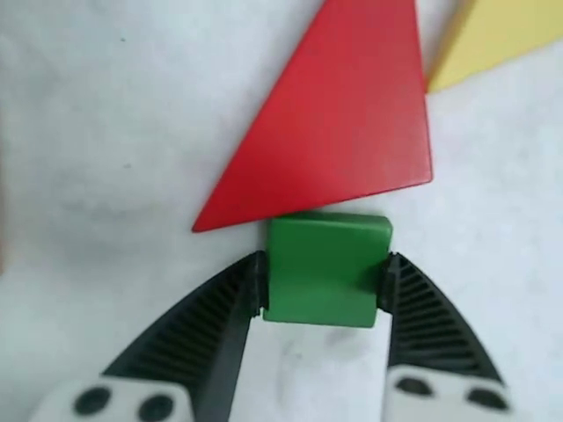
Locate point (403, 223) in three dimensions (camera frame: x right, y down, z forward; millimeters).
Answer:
(34, 4, 119)

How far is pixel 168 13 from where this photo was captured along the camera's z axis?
0.099m

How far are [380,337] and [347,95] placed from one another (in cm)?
8.1

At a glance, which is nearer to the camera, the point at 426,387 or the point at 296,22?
the point at 426,387

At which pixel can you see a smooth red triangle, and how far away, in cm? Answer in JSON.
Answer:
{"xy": [343, 132], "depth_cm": 10.3}

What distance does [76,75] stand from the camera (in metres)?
0.104

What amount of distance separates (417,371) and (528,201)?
6.8 cm

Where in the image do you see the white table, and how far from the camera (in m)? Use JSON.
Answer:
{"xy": [89, 132], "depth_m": 0.110}

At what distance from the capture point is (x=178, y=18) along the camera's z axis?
0.099 m

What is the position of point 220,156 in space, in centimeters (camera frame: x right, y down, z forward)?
(-2.0, -1.6, 11.2)

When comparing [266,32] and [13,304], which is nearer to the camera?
[266,32]

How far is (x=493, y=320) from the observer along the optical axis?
0.132 m

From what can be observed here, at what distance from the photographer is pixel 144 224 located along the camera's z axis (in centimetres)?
12.0

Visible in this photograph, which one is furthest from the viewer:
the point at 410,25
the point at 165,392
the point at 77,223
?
the point at 77,223

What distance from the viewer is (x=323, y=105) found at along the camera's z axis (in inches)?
3.99

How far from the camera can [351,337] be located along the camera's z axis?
0.441 feet

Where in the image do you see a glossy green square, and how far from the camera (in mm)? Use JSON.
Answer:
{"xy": [327, 265], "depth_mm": 117}

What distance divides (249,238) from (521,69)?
8.7 centimetres

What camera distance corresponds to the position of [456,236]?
12.1cm

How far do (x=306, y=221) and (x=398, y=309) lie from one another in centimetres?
3.4
